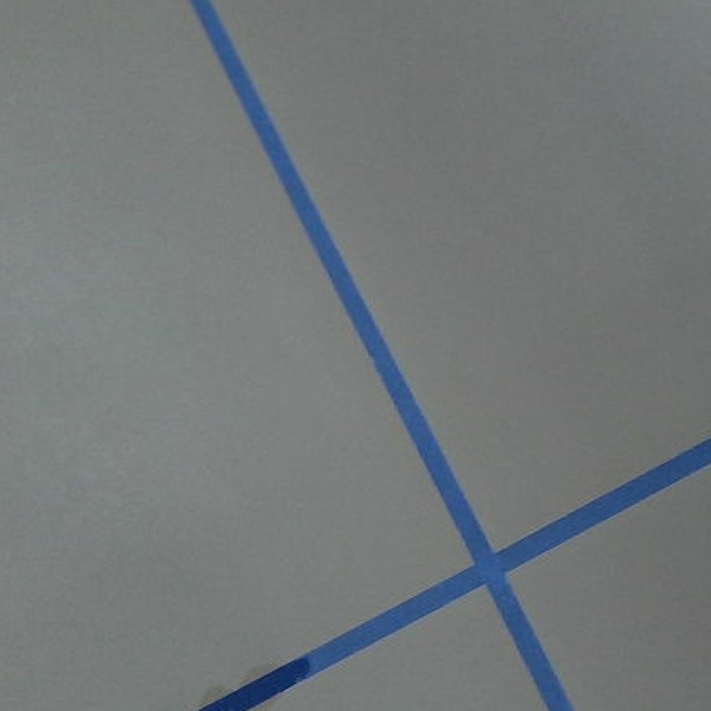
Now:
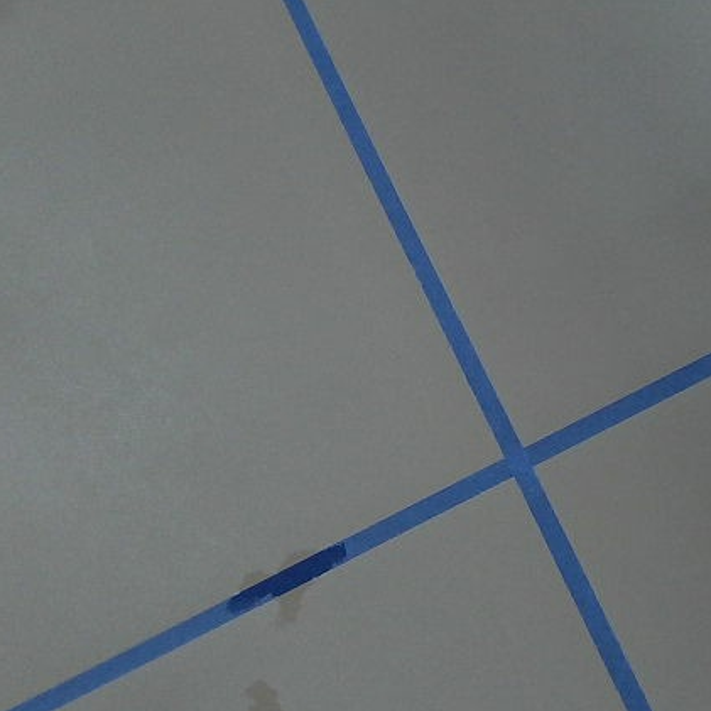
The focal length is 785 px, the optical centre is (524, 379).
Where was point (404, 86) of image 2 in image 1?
[362, 163]
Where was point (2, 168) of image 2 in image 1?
out of view
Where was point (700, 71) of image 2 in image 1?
[673, 145]
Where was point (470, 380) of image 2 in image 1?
[437, 480]
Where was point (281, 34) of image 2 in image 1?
[231, 107]
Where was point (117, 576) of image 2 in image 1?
[70, 693]
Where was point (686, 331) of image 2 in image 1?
[664, 426]
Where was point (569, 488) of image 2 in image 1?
[544, 596]
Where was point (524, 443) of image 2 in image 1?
[495, 548]
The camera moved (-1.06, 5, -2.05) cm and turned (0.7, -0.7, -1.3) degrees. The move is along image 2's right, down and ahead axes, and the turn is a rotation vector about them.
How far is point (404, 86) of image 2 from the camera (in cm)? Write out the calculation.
Same point in image 1: (362, 163)
Lens distortion: small
Without the rotation = (362, 163) rotated by (-0.7, 0.7, 1.3) degrees = (377, 170)
Parallax in y = 170 − 86 = 84 px
Pixels from centre = 170 − 379 = -209 px
Depth = (focal length × move down − pixels from centre × move ahead) ÷ parallax = (785 × 5 − (-209) × (-2.05)) ÷ 84 = (3925 − 428.45) ÷ 84 = 3496.55 ÷ 84 = 41.6 cm
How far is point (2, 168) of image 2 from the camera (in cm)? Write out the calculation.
Same point in image 1: out of view, so can't triangulate
Depth by eye ≈ 43.5 cm
